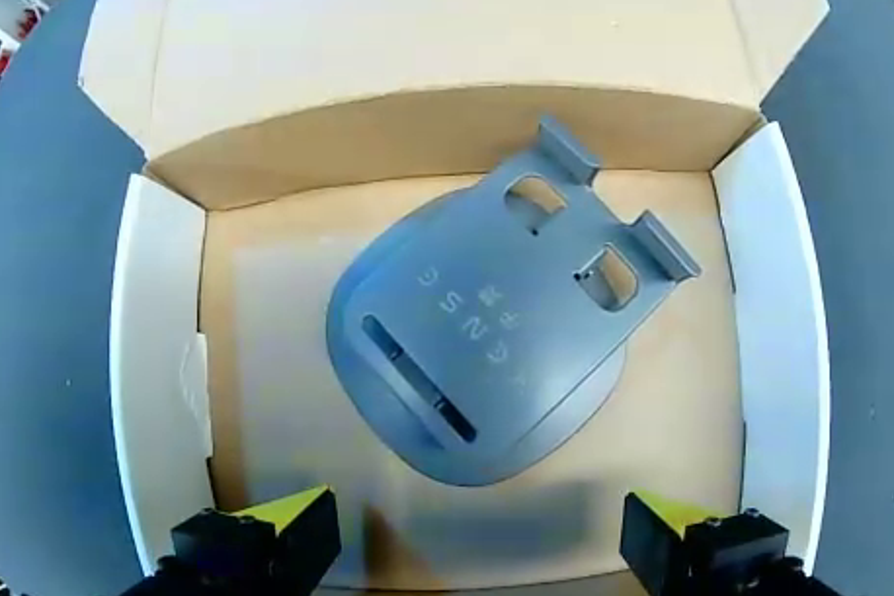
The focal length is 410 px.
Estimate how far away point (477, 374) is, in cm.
10.0
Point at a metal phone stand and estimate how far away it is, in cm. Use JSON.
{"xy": [488, 329], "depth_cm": 10.0}
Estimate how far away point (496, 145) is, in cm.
10.9
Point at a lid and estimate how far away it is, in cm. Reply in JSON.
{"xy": [442, 6], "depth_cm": 7.5}
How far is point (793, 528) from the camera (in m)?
0.085
